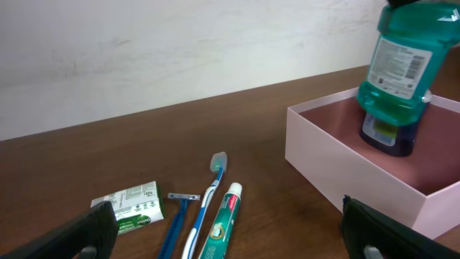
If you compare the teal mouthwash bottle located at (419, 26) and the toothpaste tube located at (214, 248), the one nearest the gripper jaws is the toothpaste tube.
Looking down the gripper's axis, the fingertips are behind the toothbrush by 25 centimetres.
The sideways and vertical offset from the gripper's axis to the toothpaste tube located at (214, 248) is 2 centimetres to the left and 15 centimetres down.
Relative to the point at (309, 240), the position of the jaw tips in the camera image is higher.
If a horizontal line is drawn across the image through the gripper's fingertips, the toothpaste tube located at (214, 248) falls below it.
